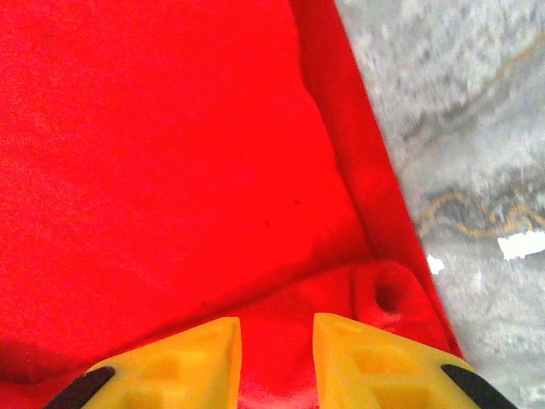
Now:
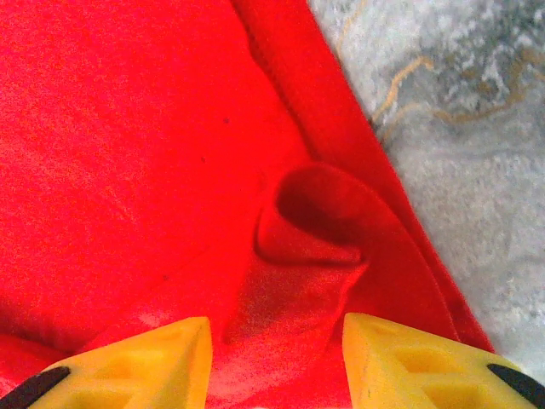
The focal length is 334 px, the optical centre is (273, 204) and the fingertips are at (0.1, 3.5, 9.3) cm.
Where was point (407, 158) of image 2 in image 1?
[434, 249]
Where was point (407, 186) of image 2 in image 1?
[431, 266]
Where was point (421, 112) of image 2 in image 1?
[449, 224]
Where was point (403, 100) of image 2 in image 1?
[438, 214]
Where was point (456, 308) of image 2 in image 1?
[450, 344]
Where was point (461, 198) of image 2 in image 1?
[465, 279]
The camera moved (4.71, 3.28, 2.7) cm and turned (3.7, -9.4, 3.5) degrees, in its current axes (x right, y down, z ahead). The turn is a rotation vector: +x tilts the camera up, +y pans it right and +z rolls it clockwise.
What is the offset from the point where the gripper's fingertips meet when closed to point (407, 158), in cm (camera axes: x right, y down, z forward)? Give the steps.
Same point in image 1: (434, 249)
Lens distortion: small
With the camera's turn undone = (434, 249) rotated by (-3.7, 9.4, -3.5) degrees = (514, 264)
Parallax in x = 514 − 407 = 107 px
Pixels from centre = 514 − 273 = 241 px
Depth = (focal length × move right − pixels from centre × move ahead) ÷ parallax = (334 × 4.71 − 241 × 2.7) ÷ 107 = (1573.14 − 650.7) ÷ 107 = 922.44 ÷ 107 = 8.6 cm
Right of the camera = (x − centre x) × depth ÷ focal length = (407 − 273) × 8.6 ÷ 334 = 3.5 cm
Down from the camera = (y − centre y) × depth ÷ focal length = (158 − 204) × 8.6 ÷ 334 = -1.2 cm
From the fingertips = (right, down, depth) − fingertips = (3.5, -1.2, 8.6) − (0.1, 3.5, 9.3) = (3.4, -4.7, -0.7) cm
Between the fingers? no
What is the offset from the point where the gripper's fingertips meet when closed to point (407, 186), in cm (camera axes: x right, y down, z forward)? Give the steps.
Same point in image 1: (431, 266)
Lens distortion: small
With the camera's turn undone = (431, 266) rotated by (-3.7, 9.4, -3.5) degrees = (512, 283)
Parallax in x = 512 − 407 = 105 px
Pixels from centre = 512 − 273 = 239 px
Depth = (focal length × move right − pixels from centre × move ahead) ÷ parallax = (334 × 4.71 − 239 × 2.7) ÷ 105 = (1573.14 − 645.3) ÷ 105 = 927.84 ÷ 105 = 8.8 cm
Right of the camera = (x − centre x) × depth ÷ focal length = (407 − 273) × 8.8 ÷ 334 = 3.5 cm
Down from the camera = (y − centre y) × depth ÷ focal length = (186 − 204) × 8.8 ÷ 334 = -0.5 cm
From the fingertips = (right, down, depth) − fingertips = (3.5, -0.5, 8.8) − (0.1, 3.5, 9.3) = (3.4, -4.0, -0.5) cm
Between the fingers? no
